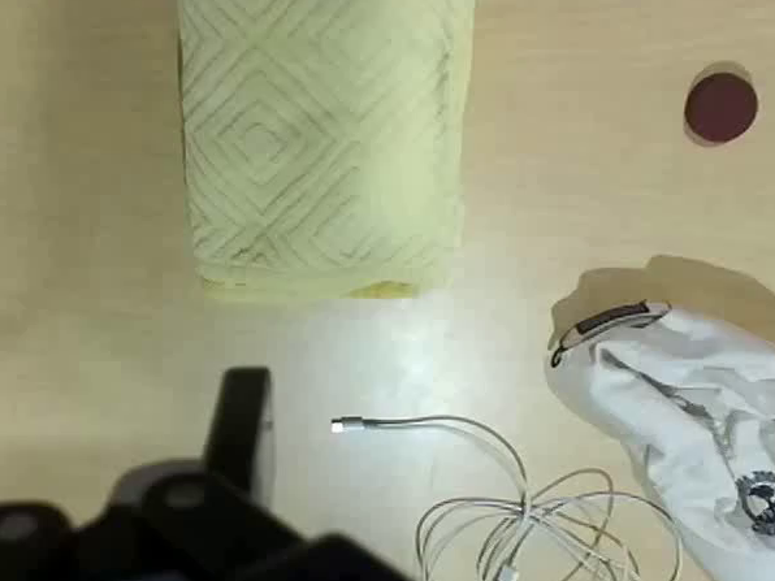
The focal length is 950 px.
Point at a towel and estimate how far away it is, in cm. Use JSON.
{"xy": [324, 12], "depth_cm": 51.6}
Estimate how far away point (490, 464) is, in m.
0.677
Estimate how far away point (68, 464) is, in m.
0.667
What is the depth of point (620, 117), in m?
0.572
